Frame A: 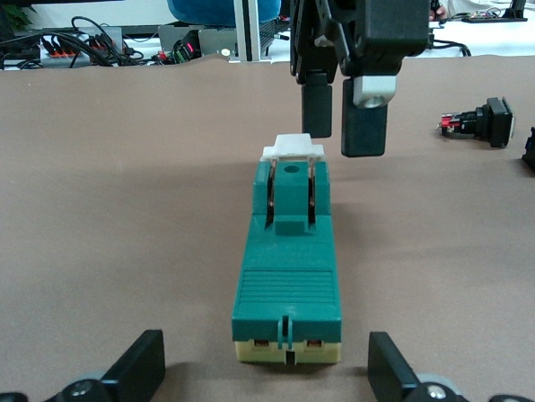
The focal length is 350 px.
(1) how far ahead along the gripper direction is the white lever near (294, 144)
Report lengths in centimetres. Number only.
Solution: 6.4
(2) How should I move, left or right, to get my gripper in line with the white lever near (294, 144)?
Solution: right
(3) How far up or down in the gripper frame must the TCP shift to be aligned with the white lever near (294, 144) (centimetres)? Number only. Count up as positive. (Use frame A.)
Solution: 10.4
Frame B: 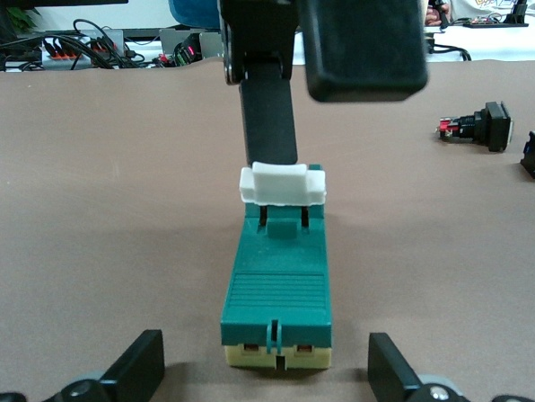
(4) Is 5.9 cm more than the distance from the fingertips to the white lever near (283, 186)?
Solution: No
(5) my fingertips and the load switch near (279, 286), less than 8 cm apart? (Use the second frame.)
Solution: Yes
